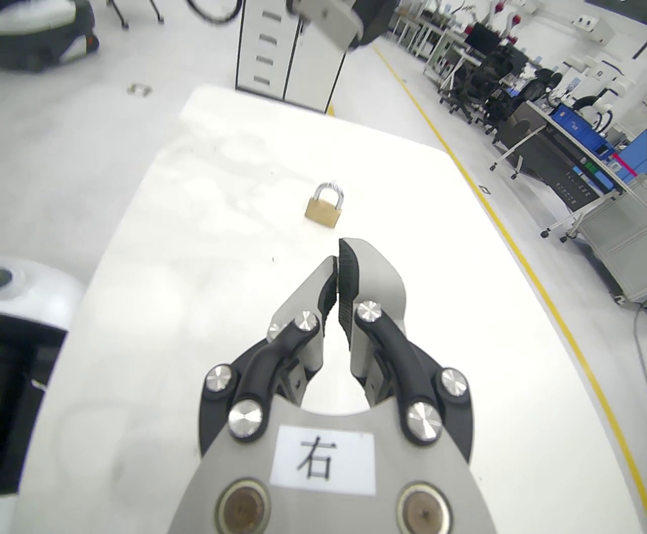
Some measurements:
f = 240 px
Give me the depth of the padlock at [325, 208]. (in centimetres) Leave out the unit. 31.5
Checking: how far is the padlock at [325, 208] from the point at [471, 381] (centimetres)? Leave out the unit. 26.7
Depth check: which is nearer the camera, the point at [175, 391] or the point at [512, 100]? point at [175, 391]
